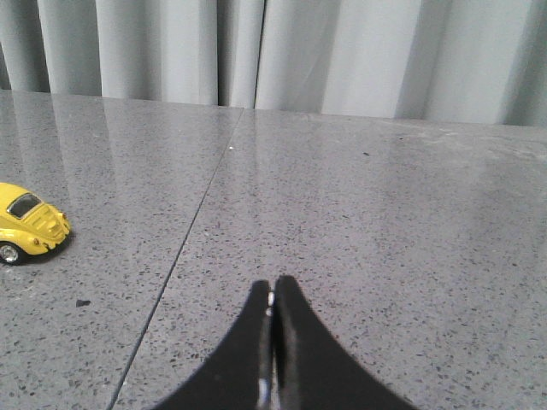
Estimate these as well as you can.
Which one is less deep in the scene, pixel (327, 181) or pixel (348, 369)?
pixel (348, 369)

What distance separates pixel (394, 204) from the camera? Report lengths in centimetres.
38.1

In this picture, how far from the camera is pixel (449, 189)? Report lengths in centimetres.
42.3

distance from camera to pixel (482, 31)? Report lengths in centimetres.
61.4

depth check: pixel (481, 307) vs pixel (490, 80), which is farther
pixel (490, 80)

